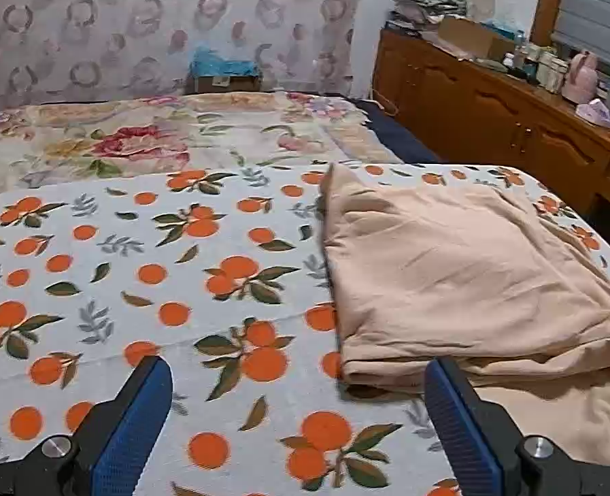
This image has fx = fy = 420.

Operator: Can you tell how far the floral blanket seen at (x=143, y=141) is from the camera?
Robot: That's 101.4 centimetres.
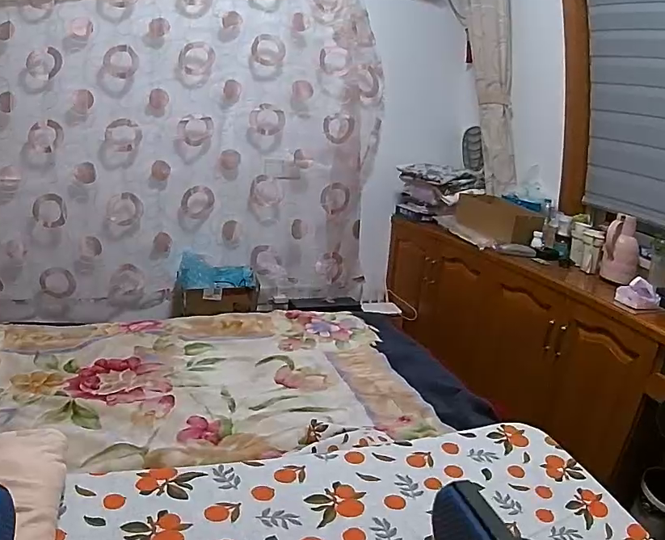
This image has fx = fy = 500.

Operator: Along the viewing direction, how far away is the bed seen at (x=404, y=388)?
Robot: It's 117.2 centimetres away.
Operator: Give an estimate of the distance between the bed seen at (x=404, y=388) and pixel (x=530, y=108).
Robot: About 142.5 centimetres apart.
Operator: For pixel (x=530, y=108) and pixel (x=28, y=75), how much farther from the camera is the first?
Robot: Depth difference is 39.3 centimetres.
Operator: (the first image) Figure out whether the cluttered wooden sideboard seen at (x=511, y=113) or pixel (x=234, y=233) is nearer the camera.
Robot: Pixel (x=234, y=233) is nearer.
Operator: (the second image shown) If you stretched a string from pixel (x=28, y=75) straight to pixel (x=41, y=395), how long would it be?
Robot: That's roughly 132.2 centimetres.
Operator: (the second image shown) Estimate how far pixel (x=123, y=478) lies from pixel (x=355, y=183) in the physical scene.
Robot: I'd say 190.6 centimetres.
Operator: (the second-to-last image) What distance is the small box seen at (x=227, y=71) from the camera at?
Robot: Approximately 174.6 centimetres.
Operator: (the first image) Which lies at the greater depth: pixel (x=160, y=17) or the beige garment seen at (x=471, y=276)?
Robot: Pixel (x=160, y=17) is deeper.
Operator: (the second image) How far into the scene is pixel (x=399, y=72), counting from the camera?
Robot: Pixel (x=399, y=72) sits about 215.9 centimetres away.
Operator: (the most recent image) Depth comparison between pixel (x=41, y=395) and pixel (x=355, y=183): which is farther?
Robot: Pixel (x=355, y=183), it's more distant.
